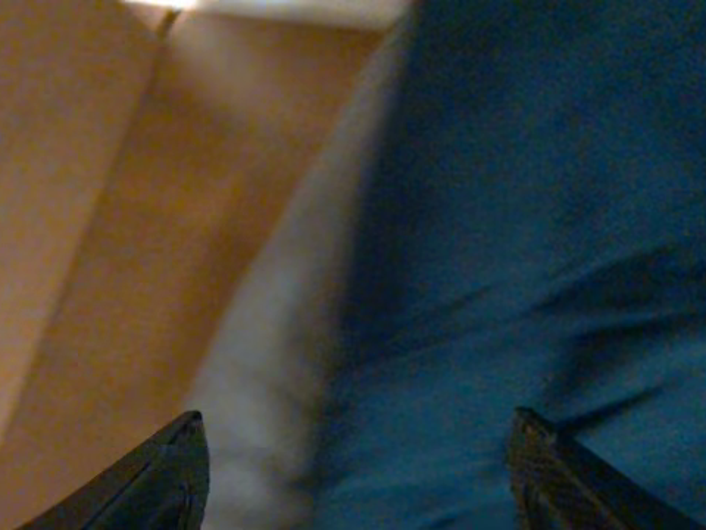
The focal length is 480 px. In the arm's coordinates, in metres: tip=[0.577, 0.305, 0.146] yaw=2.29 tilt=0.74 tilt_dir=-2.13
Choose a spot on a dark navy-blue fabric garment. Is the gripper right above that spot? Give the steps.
Dark navy-blue fabric garment: pixel (590, 277)
Spot straight below the gripper: (417, 413)
Error right in the image ≈ 0.062 m
Error up in the image ≈ 0.047 m
Image right, in the arm's axes = (cos(yaw), sin(yaw)) = (cos(2.29), sin(2.29)) = (-0.659, 0.752)
Image up, in the arm's axes = (-sin(yaw), cos(yaw)) = (-0.752, -0.659)
Move = error right × image right + error up × image up = 0.062 × (-0.659, 0.752) + 0.047 × (-0.752, -0.659) = (-0.076, 0.016) m
New position = tip + move = (0.577, 0.305) + (-0.076, 0.016) = (0.501, 0.321) m
Distance to move = √((-0.076)² + 0.016²) = 0.078 m
Lined up (within 0.02 m)? 0.078 ≥ 0.02, so no
